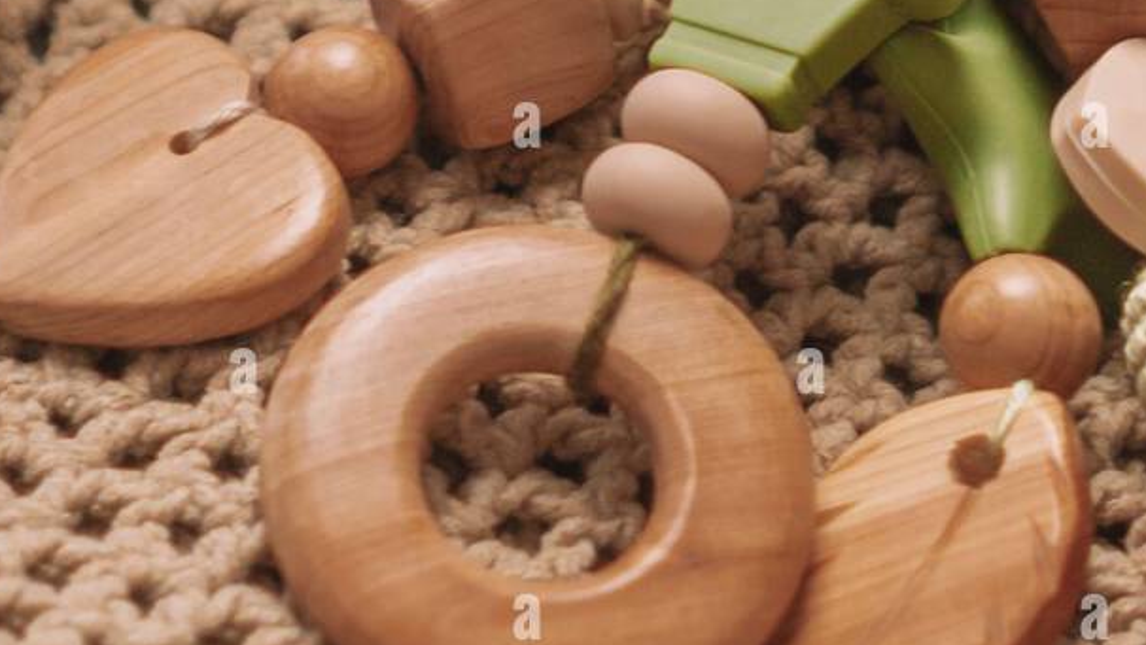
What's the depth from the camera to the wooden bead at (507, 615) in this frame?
15.0 inches
